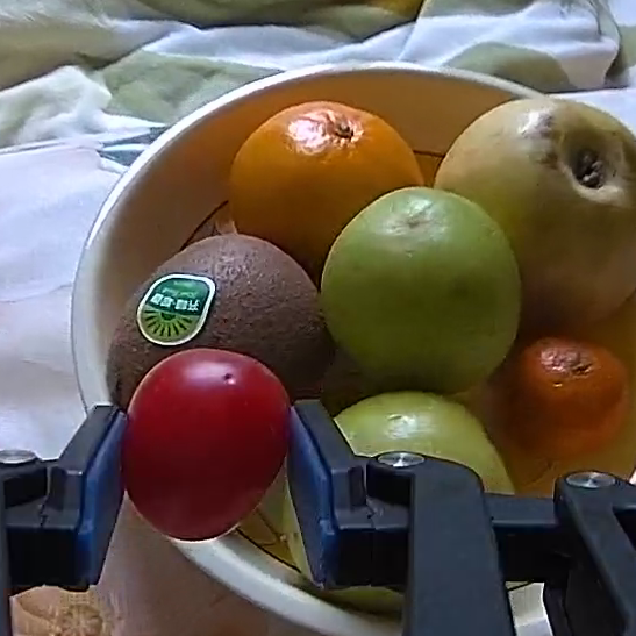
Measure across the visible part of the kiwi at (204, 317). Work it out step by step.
Real size ~ 4.9 cm
Endpoints: (120, 323), (320, 311)
Size in the image = sqrt((320 - 120)**2 + (323 - 311)**2) = 200 px
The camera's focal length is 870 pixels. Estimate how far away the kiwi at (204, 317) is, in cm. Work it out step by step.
Distance = focal length * real size / size in the image = 870 * 4.9 / 200 = 21.3 cm
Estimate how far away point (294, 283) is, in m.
0.217
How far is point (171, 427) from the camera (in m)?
0.135
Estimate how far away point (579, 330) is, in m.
0.233
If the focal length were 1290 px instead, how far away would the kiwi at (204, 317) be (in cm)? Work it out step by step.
Distance = focal length * real size / size in the image = 1290 * 4.9 / 200 = 31.6 cm
